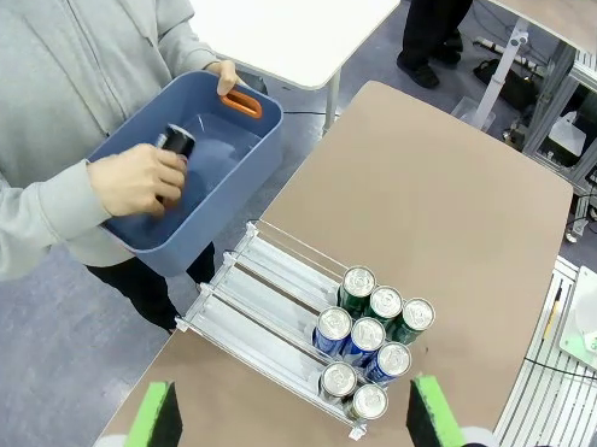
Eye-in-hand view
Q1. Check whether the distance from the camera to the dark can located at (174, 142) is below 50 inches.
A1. yep

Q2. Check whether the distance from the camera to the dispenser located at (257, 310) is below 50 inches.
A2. yep

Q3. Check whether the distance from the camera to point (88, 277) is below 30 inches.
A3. nope

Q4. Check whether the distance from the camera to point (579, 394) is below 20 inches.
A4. nope

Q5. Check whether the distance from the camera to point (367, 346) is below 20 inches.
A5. nope

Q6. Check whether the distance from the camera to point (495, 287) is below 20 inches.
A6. nope

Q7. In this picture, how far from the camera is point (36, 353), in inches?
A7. I'd say 61.2 inches.

